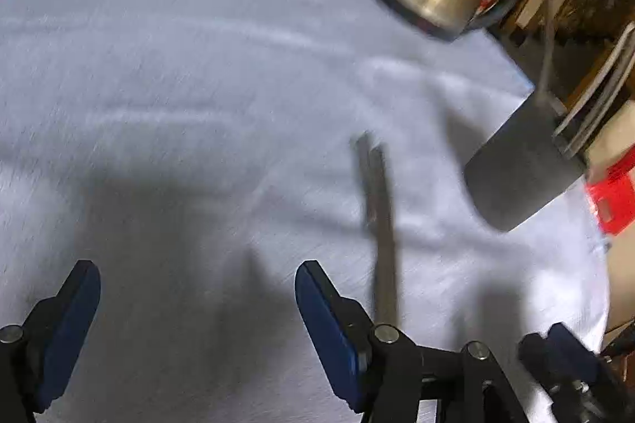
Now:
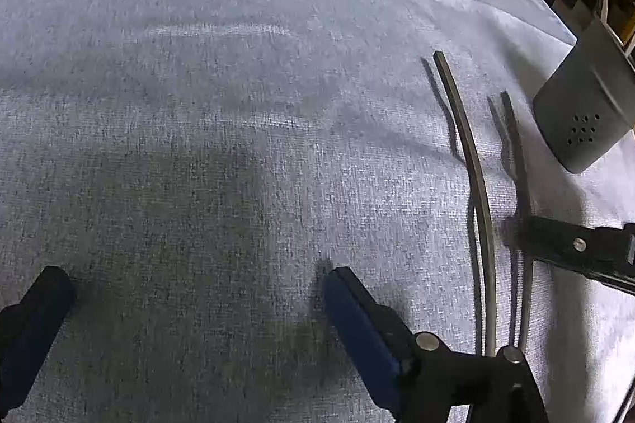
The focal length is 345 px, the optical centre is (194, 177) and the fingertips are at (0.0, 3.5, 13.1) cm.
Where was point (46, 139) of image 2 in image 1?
[26, 208]
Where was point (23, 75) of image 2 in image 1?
[5, 148]
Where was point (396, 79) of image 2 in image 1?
[322, 160]
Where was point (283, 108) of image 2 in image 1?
[215, 192]
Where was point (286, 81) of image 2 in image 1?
[221, 167]
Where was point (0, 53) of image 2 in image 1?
out of view
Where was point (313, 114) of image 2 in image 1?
[239, 198]
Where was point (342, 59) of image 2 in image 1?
[275, 142]
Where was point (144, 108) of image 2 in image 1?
[103, 188]
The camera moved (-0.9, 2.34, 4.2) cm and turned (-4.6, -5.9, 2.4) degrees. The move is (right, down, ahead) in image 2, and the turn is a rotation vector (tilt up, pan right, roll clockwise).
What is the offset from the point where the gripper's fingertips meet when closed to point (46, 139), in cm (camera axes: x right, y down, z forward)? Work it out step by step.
Match in image 1: (26, 208)
Lens distortion: too large to triangulate
Depth by eye: about 14.4 cm
Right of the camera: about -6.7 cm
Down from the camera: about -1.7 cm
Offset = (right, down, depth) - fingertips = (-6.7, -1.7, 14.4) - (0.0, 3.5, 13.1) = (-6.7, -5.2, 1.3) cm
Would closing now pinch that exact spot? no
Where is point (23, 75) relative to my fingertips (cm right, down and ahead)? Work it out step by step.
Match in image 1: (5, 148)
Lens distortion: too large to triangulate
Depth by eye: about 16.3 cm
Right of the camera: about -9.2 cm
Down from the camera: about -5.5 cm
Offset = (right, down, depth) - fingertips = (-9.2, -5.5, 16.3) - (0.0, 3.5, 13.1) = (-9.2, -9.0, 3.2) cm
Would closing now pinch that exact spot? no
